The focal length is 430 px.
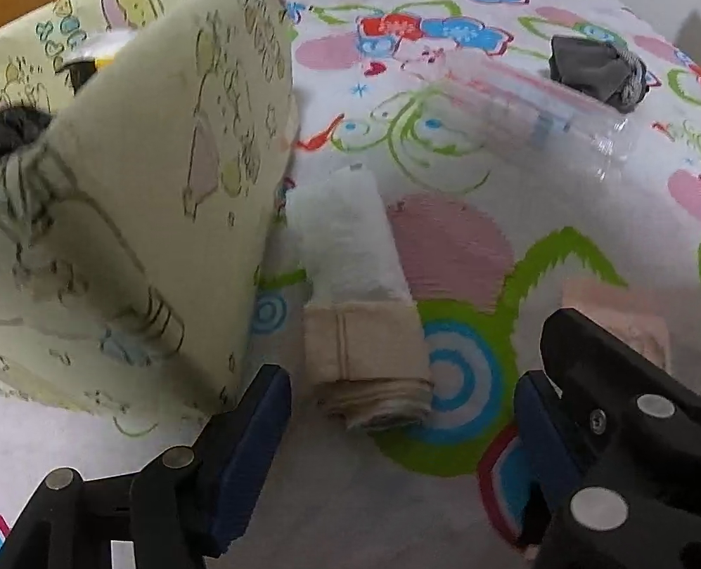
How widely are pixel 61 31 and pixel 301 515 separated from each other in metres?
0.228

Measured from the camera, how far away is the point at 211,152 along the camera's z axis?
9.8 centimetres

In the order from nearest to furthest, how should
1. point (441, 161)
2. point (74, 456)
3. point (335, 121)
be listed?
point (74, 456) < point (441, 161) < point (335, 121)

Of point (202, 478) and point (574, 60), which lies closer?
point (202, 478)

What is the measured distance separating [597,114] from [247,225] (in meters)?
0.155

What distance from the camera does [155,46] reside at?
2.76 inches

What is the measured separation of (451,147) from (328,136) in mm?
60

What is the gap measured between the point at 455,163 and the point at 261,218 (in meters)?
0.095

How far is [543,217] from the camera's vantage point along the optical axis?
0.533ft

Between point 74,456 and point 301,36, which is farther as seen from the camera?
point 301,36

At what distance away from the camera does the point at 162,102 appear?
7.3 cm

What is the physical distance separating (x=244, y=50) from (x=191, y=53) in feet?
0.129

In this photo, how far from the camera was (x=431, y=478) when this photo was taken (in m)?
0.110

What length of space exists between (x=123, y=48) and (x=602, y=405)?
0.108 meters

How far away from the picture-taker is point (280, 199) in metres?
0.175

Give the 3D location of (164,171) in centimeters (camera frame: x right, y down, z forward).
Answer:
(-3.6, -2.1, 7.6)

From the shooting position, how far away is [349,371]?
11.5 cm

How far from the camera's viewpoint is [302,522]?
106 millimetres

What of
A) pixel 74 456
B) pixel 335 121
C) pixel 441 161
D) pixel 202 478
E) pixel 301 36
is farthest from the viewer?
pixel 301 36

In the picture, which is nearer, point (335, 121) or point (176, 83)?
point (176, 83)

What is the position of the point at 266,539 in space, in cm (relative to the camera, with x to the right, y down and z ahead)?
(-2.5, 7.0, 10.4)

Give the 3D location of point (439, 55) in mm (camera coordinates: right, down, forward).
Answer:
(56, -151, 253)

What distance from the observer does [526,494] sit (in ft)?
0.340
